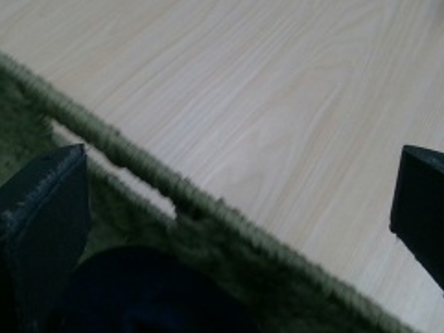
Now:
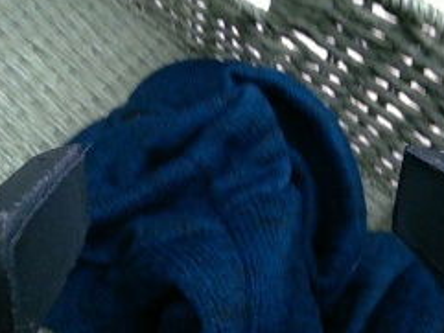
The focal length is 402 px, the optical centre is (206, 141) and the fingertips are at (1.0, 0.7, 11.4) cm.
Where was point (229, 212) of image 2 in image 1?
out of view
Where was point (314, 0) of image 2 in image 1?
[209, 234]
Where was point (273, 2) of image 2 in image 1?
[178, 225]
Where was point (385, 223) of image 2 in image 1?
out of view
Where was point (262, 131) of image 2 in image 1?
out of view
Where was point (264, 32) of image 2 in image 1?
[176, 240]
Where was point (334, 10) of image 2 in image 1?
[227, 244]
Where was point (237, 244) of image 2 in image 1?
out of view
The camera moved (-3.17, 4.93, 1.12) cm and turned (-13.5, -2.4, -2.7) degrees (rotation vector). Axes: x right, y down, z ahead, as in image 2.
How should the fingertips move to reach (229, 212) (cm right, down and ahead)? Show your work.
Match in image 1: out of view, so can't triangulate
Depth ~ 12.9 cm
Right of the camera = (x - centre x) * depth / focal length = (229 - 206) * 12.9 / 402 = 0.7 cm
Down from the camera = (y - centre y) * depth / focal length = (212 - 141) * 12.9 / 402 = 2.3 cm
From the fingertips = (right, down, depth) - fingertips = (0.7, 2.3, 12.9) - (1.0, 0.7, 11.4) = (-0.3, 1.6, 1.5) cm
If I closed now, would that point be between the fingertips? no
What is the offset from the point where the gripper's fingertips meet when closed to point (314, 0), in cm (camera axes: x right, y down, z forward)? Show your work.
Match in image 1: (209, 234)
Lens distortion: small
With the camera's turn undone = (209, 234) rotated by (13.5, 2.4, 2.7) degrees = (224, 138)
Parallax in y = 138 - 0 = 138 px
Pixels from centre = 138 - 141 = -3 px
Depth = (focal length * move down - pixels from centre * move ahead) / parallax = (402 * 4.93 - (-3) * 1.12) / 138 = (1981.86 - (-3.36)) / 138 = 1985.22 / 138 = 14.4 cm
Right of the camera = (x - centre x) * depth / focal length = (314 - 206) * 14.4 / 402 = 3.9 cm
Down from the camera = (y - centre y) * depth / focal length = (0 - 141) * 14.4 / 402 = -5.1 cm
From the fingertips = (right, down, depth) - fingertips = (3.9, -5.1, 14.4) - (1.0, 0.7, 11.4) = (2.9, -5.8, 3.0) cm
If I closed now, would that point be between the fingertips? no
